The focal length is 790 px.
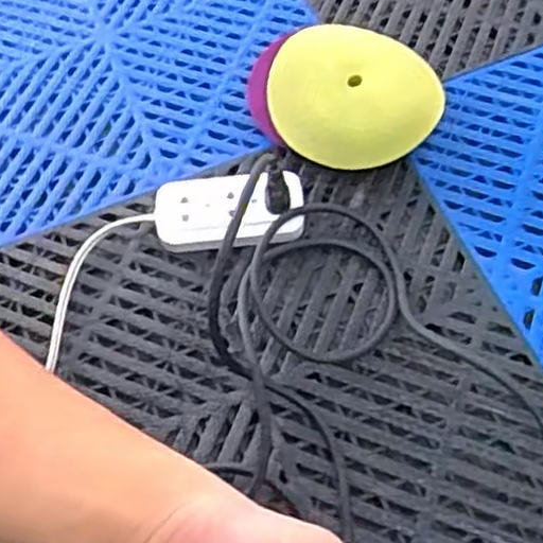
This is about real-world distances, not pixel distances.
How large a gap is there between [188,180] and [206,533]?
383 millimetres

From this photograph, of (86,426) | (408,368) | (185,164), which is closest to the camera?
(86,426)

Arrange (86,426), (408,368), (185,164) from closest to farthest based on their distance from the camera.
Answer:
(86,426) < (408,368) < (185,164)

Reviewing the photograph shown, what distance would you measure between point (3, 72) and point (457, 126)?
0.442m

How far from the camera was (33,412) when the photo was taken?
339 millimetres

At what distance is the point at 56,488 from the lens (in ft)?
1.091

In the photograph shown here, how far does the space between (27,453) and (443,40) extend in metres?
0.583

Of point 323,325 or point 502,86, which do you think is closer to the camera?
point 323,325

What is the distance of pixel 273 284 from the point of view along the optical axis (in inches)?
25.20

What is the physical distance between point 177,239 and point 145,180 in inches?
2.87

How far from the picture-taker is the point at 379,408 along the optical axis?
1.925 ft

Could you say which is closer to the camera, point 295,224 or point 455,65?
point 295,224

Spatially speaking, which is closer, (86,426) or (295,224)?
(86,426)

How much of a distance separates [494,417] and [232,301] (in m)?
0.213

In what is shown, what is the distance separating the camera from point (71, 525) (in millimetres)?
334

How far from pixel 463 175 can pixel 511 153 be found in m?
0.047

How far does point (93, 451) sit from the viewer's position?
344 millimetres

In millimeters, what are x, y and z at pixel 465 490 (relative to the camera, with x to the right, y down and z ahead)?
(132, 148, 557)

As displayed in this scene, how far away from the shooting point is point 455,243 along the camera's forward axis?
643 millimetres

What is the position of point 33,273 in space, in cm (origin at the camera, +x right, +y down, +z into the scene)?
(-19.8, 0.1, 64.9)

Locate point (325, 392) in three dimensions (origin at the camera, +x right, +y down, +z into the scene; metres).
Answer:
(0.039, 0.089, 0.592)

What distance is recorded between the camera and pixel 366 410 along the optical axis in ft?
1.923

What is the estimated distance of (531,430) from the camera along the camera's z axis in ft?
1.878
